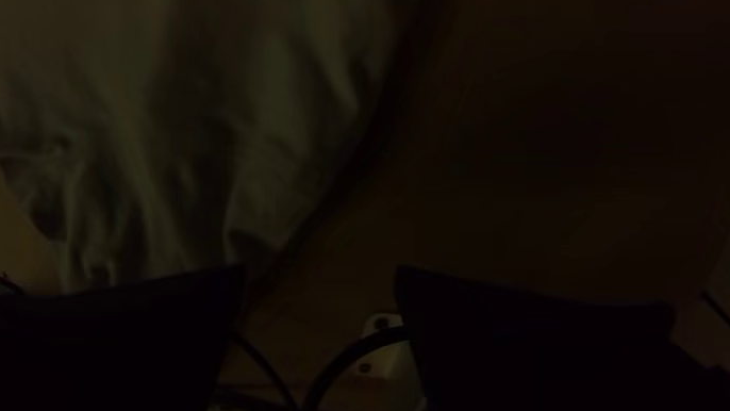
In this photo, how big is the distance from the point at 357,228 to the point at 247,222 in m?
0.051

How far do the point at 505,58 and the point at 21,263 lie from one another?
0.337m

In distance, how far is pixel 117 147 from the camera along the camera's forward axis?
0.148 meters

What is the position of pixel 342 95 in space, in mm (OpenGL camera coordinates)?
(-8, 42, -134)

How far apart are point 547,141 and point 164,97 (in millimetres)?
179

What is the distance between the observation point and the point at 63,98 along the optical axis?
0.135 meters

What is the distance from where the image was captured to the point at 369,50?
5.11 inches

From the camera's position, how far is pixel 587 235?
0.598 ft

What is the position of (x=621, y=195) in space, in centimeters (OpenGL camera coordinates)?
(15.0, 0.3, -17.4)

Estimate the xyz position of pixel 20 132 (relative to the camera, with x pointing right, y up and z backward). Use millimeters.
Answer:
(-199, 39, -139)

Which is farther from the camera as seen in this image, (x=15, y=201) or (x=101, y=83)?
(x=15, y=201)

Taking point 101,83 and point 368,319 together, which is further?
point 368,319

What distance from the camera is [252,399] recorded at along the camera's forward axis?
22.7cm

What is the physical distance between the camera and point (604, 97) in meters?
0.150

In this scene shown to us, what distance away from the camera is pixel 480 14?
5.28 inches

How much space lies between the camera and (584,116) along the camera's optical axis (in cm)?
15.4

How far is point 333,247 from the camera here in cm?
17.6

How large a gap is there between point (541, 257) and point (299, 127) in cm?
14.5

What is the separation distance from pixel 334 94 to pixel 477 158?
7.1 centimetres

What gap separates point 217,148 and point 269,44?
0.168ft

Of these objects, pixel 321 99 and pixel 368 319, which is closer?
pixel 321 99
